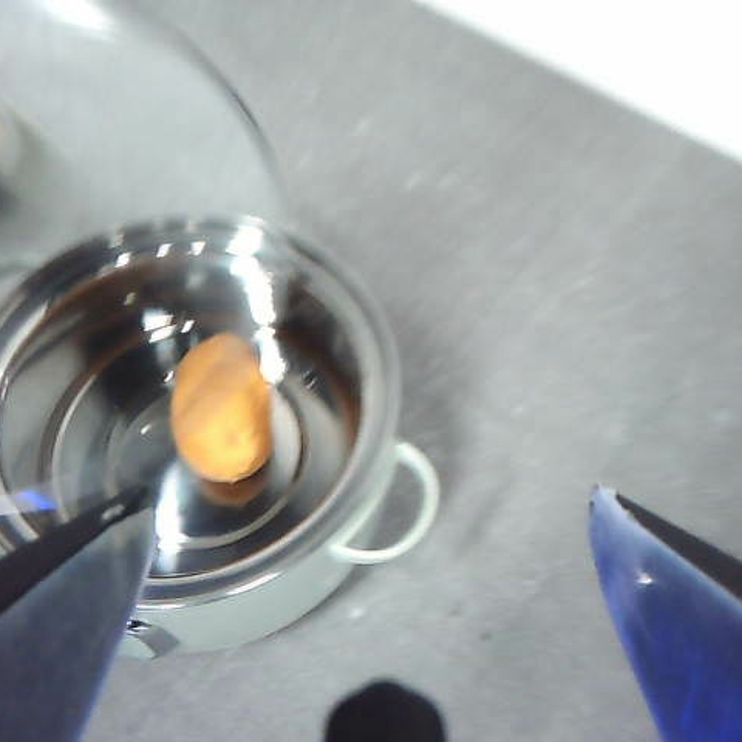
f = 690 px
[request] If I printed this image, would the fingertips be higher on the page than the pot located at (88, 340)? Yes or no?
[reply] no
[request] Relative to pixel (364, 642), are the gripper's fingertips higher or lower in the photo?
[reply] higher
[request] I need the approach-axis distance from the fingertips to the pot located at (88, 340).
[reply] 315 millimeters
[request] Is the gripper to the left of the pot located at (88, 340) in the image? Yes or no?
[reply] no
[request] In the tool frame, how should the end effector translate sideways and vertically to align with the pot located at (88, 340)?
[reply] left 184 millimeters, down 75 millimeters
